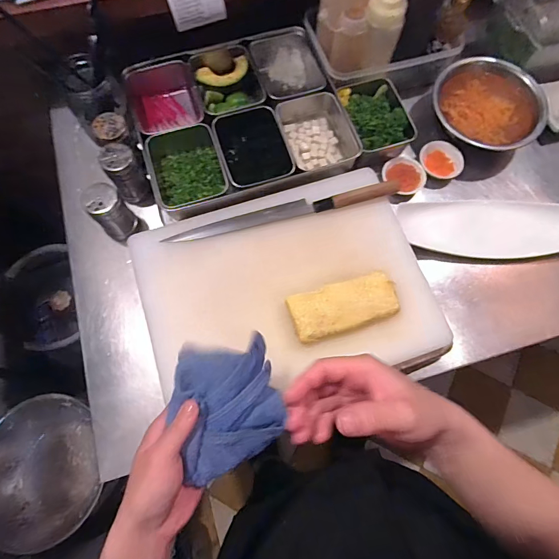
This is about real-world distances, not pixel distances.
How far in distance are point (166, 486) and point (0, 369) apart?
0.927m

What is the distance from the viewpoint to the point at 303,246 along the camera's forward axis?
552mm

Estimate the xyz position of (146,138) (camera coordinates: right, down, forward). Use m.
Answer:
(-0.210, -0.223, 0.581)

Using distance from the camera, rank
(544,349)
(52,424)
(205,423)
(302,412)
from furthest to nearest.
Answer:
(544,349), (52,424), (205,423), (302,412)

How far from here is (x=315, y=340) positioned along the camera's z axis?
489 mm

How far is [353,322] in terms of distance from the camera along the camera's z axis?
0.496 meters

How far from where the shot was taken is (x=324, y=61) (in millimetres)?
614

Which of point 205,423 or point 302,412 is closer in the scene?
point 302,412

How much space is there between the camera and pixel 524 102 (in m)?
0.630

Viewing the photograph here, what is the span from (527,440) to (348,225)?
4.386ft

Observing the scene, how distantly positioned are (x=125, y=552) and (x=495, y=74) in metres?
0.839

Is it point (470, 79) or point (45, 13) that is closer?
point (45, 13)

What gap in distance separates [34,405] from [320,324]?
0.673m

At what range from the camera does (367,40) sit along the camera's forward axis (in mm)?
565

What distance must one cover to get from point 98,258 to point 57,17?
33.6 cm

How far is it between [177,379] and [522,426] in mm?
1494

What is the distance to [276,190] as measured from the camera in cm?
57.1

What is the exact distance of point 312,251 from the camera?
549mm

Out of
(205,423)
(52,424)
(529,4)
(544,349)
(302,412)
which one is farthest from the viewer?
(544,349)

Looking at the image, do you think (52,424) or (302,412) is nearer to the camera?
(302,412)

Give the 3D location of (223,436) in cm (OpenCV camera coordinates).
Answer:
(-5.5, 15.3, 35.9)

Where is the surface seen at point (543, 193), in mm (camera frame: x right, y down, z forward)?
(465, -152, 646)

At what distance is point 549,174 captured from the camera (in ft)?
2.142
